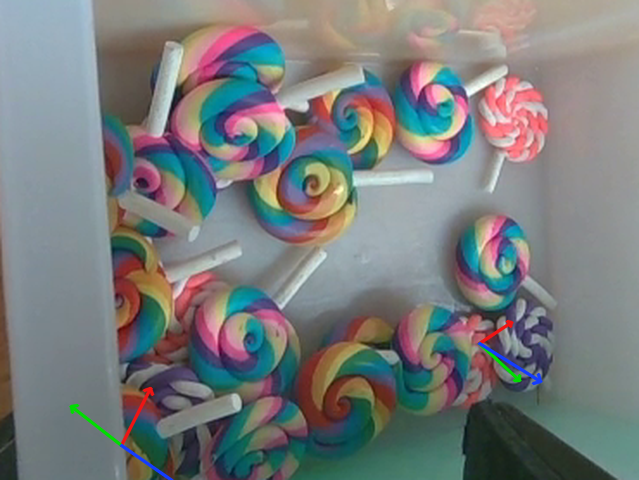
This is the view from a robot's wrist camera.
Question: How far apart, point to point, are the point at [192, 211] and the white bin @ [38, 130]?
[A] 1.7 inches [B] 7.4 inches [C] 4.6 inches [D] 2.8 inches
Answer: [D]

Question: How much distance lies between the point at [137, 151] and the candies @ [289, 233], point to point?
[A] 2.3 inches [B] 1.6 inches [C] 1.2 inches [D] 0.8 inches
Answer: [B]

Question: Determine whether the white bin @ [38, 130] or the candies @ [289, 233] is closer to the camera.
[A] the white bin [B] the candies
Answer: [A]

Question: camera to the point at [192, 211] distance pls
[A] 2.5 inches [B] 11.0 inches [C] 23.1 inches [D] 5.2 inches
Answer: [D]

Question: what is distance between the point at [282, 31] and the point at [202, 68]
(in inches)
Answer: 0.7 inches

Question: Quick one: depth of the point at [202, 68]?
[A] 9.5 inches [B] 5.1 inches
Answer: [B]

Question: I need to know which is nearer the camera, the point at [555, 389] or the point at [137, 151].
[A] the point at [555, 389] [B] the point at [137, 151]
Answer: [B]

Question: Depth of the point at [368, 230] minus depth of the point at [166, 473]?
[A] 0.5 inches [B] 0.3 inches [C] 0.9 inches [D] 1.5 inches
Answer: [D]

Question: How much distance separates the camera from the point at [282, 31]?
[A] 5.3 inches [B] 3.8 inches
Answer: [A]

